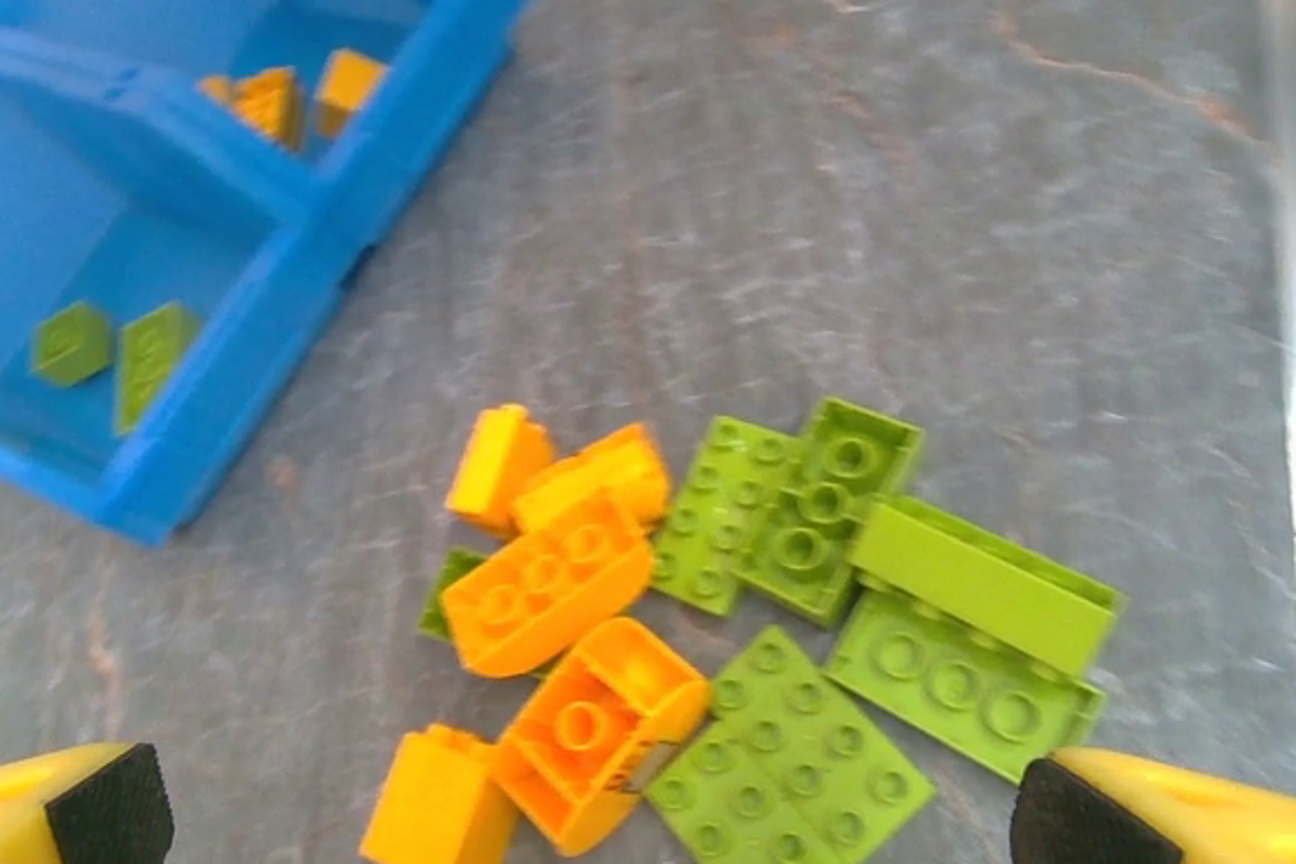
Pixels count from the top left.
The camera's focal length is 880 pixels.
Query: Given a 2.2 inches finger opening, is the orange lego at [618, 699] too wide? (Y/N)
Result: N
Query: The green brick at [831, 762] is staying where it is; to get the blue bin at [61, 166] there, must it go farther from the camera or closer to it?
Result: closer
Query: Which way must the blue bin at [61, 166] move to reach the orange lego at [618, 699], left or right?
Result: right
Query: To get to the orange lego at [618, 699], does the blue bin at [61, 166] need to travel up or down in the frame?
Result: down
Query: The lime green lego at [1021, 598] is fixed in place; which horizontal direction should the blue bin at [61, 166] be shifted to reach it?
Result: right
